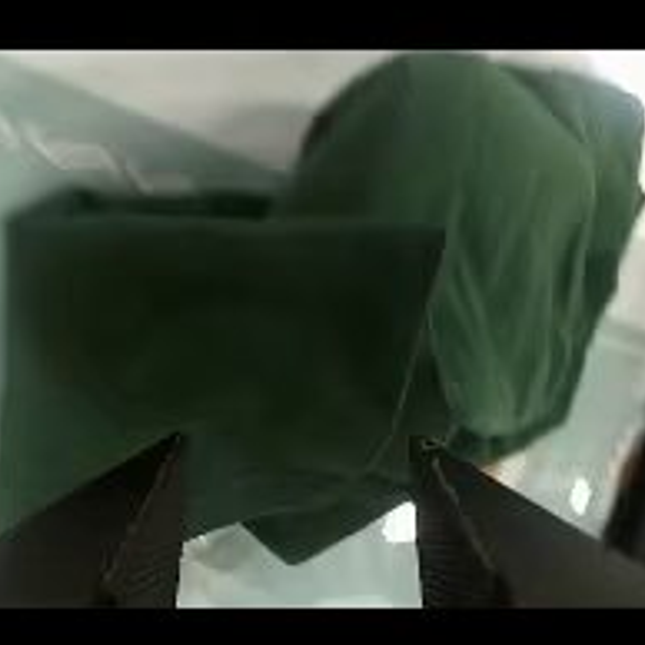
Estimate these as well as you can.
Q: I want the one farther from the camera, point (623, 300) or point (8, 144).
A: Point (623, 300).
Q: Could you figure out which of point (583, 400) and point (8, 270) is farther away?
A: Point (583, 400).
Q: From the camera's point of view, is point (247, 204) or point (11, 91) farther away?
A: Point (247, 204).
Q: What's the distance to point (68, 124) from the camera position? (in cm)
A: Around 22.7cm.
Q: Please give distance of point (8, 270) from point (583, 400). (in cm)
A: Around 46.3cm.
